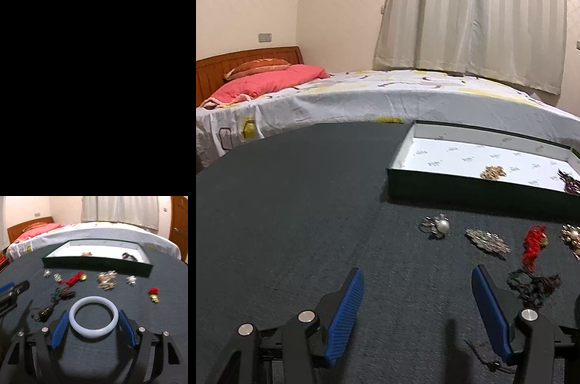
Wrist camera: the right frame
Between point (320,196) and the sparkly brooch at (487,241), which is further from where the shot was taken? point (320,196)
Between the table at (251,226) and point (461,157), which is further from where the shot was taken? point (461,157)
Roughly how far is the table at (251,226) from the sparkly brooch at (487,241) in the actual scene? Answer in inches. 9.6 inches
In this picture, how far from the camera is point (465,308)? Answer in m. 0.132 meters
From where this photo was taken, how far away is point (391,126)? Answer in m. 0.542 meters
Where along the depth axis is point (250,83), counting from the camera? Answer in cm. 94.7 centimeters
